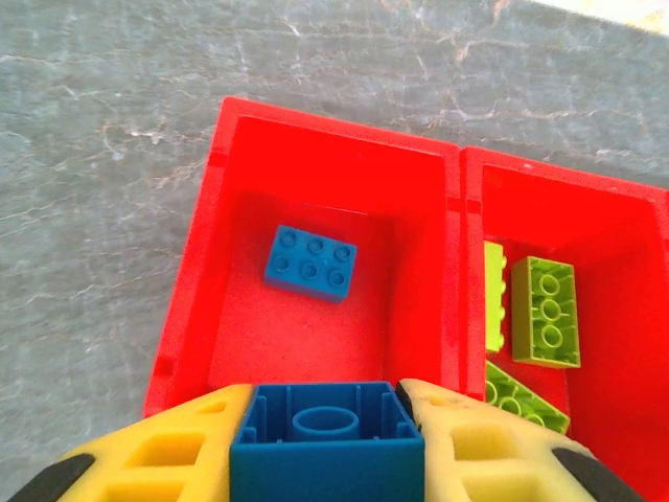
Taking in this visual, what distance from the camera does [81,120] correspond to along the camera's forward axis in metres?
0.26

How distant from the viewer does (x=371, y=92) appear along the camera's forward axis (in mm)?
307

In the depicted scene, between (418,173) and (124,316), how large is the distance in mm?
177

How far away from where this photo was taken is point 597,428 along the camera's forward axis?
8.70 inches

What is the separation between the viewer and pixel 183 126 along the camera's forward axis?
270 millimetres

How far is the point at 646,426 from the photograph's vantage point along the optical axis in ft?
0.64

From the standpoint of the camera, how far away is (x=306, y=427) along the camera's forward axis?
0.08 m

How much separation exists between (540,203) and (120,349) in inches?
9.65

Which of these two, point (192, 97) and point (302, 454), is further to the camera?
point (192, 97)

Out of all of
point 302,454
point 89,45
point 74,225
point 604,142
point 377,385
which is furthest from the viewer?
point 604,142

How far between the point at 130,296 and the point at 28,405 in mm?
70

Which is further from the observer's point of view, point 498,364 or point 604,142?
point 604,142

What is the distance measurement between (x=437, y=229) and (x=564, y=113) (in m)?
0.22

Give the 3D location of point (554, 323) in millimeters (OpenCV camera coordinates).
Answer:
(139, 44, 252)

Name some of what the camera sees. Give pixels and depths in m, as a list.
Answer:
- lone blue brick (309, 260): 0.233 m

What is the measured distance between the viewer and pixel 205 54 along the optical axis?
29.1 centimetres

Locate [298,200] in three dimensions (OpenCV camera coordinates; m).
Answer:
(-0.020, -0.033, 0.260)

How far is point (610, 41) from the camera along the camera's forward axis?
37.7cm
